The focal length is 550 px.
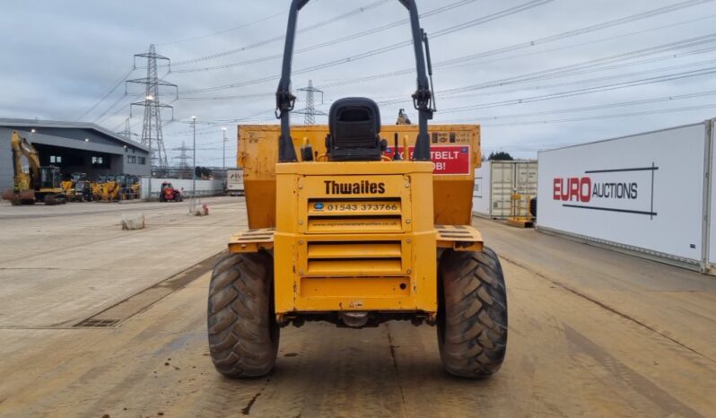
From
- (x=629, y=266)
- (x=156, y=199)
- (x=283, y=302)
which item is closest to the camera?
(x=283, y=302)

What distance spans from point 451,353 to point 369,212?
145cm

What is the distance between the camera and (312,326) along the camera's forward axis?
23.3 feet

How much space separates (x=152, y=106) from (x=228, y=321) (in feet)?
216

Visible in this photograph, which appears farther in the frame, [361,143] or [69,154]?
[69,154]

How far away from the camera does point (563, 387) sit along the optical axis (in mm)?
4844

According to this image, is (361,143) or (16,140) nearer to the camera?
(361,143)

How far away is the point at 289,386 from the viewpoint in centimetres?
490

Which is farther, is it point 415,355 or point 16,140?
point 16,140

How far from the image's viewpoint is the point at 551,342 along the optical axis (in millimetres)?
6336

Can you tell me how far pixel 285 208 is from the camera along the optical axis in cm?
434

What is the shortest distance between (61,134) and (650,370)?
64.8 metres

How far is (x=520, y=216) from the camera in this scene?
2636 cm

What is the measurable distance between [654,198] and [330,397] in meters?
11.4

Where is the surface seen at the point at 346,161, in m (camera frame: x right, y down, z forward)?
(-0.09, -0.39, 4.63)

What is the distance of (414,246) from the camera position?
169 inches

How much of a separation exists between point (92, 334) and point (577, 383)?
5.55 meters

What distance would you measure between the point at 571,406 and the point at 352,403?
69.1 inches

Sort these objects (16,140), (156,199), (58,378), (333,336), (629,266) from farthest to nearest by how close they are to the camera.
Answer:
(156,199)
(16,140)
(629,266)
(333,336)
(58,378)

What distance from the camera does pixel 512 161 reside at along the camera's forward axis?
88.9 feet

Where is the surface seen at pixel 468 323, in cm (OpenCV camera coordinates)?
(92, 95, 458)

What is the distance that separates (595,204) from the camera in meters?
16.2

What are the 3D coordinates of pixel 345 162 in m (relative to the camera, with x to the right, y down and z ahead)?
(-0.10, -0.37, 4.38)
